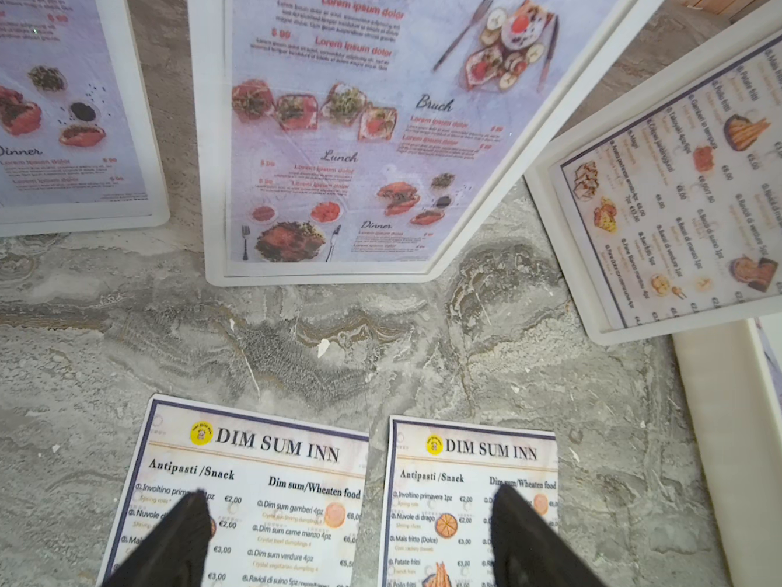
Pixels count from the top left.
The DIM SUM INN holder at (742,35), left or right of the fingertips, and how much in inches? Reply in plain English.

Seen from the wrist camera, the DIM SUM INN holder at (742,35) is offset from the fingertips by 9.2 in to the right.

What's the gripper-frame vertical offset between the gripper's line and the DIM SUM INN holder at (742,35) in inches? Reply in plain English.

Viewed through the wrist-mounted camera, the DIM SUM INN holder at (742,35) is displaced vertically from the gripper's boresight by 4.1 in up.

How far away along the pointing direction is the DIM SUM INN holder at (742,35) from the gripper fingertips in inches? Reply in plain English.

The fingertips would draw level with the DIM SUM INN holder at (742,35) after a forward move of 8.2 in.

